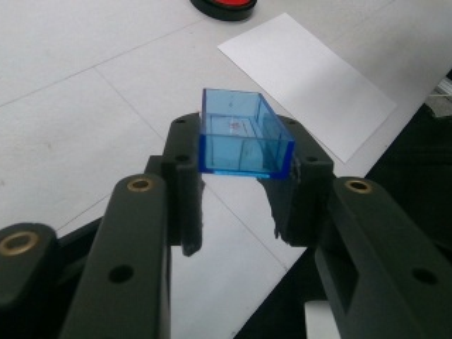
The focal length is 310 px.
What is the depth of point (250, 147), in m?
0.090
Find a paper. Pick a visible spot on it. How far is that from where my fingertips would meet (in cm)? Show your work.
Where the fingertips would meet: pixel (225, 156), depth: about 10.8 cm
Paper: pixel (318, 88), depth: about 27.9 cm
Ahead = object depth - fingertip depth = 27.9 - 10.8 = 17.1 cm
Right of the fingertips: about 9.2 cm
Down from the fingertips: about -7.0 cm
Distance = sqrt(ahead^2 + right^2 + down^2) = sqrt(17.1^2 + 9.2^2 + (-7.0)^2) = 20.6 cm
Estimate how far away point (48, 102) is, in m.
0.207
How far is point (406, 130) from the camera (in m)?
0.307
